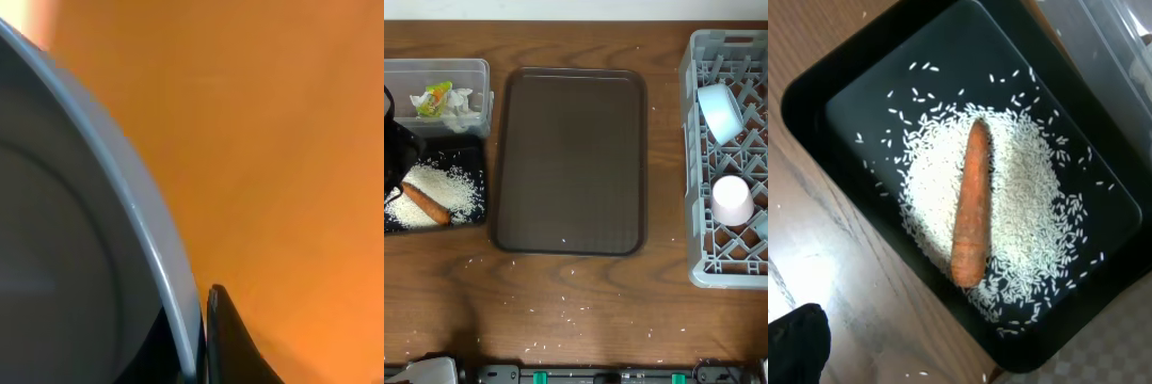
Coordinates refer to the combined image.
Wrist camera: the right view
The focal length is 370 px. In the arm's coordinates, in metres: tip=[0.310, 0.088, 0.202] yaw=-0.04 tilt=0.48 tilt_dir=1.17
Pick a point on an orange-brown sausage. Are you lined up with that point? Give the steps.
Orange-brown sausage: pixel (969, 204)
Spot straight below the gripper: (947, 231)
Gap right in the picture ≈ 0.016 m
Gap up in the picture ≈ 0.023 m
Picture right, in the arm's axes = (cos(yaw), sin(yaw)) = (cos(-0.04), sin(-0.04)) = (0.999, -0.040)
Picture up, in the arm's axes = (-sin(yaw), cos(yaw)) = (0.040, 0.999)
Move = gap right × picture right + gap up × picture up = 0.016 × (0.999, -0.040) + 0.023 × (0.040, 0.999) = (0.017, 0.022) m
New position = tip + move = (0.310, 0.088) + (0.017, 0.022) = (0.327, 0.110) m
Distance to move = √(0.017² + 0.022²) = 0.028 m
Lined up (within 0.02 m)? 0.028 ≥ 0.02, so no
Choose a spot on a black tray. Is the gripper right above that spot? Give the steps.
Black tray: pixel (812, 91)
Spot straight below the gripper: (947, 231)
Gap right in the picture ≈ -0.098 m
Gap up in the picture ≈ 0.103 m
Picture right, in the arm's axes = (cos(yaw), sin(yaw)) = (cos(-0.04), sin(-0.04)) = (0.999, -0.040)
Picture up, in the arm's axes = (-sin(yaw), cos(yaw)) = (0.040, 0.999)
Move = gap right × picture right + gap up × picture up = -0.098 × (0.999, -0.040) + 0.103 × (0.040, 0.999) = (-0.094, 0.107) m
New position = tip + move = (0.310, 0.088) + (-0.094, 0.107) = (0.216, 0.195) m
Distance to move = √((-0.094)² + 0.107²) = 0.142 m
Lined up (within 0.02 m)? 0.142 ≥ 0.02, so no
